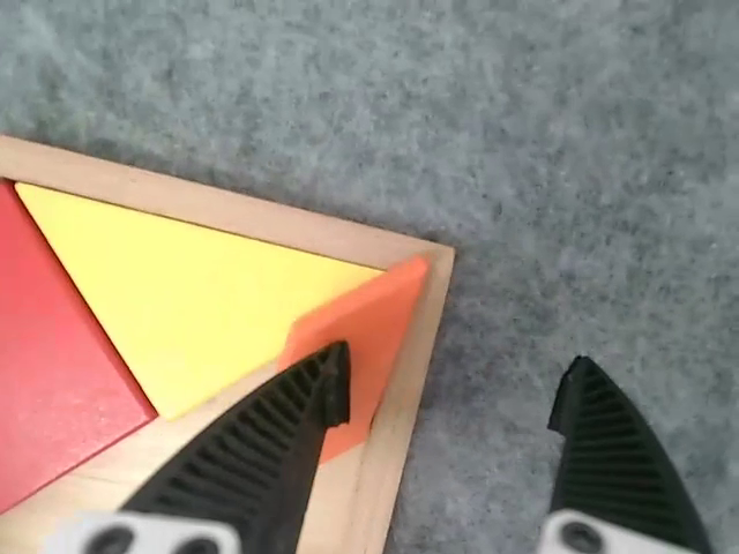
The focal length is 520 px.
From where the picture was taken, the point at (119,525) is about 7.3 centimeters away.
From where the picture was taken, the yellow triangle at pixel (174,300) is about 12.9 centimeters away.
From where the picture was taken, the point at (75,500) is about 14.0 centimeters away.
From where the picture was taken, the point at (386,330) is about 12.8 centimeters away.
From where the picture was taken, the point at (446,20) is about 13.6 centimeters away.
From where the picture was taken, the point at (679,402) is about 13.9 centimeters away.
